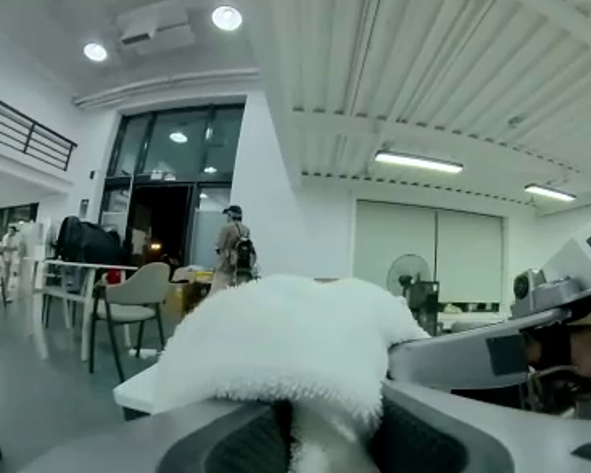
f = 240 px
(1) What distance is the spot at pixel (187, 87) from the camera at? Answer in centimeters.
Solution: 490.3 centimeters
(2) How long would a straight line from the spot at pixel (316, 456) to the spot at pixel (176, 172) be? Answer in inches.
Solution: 228.8 inches
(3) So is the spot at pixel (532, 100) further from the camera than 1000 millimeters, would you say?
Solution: yes
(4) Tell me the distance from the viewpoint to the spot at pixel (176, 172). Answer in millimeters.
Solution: 5073 millimeters
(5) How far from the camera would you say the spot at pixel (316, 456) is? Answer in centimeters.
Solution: 8.1 centimeters
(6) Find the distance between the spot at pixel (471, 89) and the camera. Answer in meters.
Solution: 1.826 meters
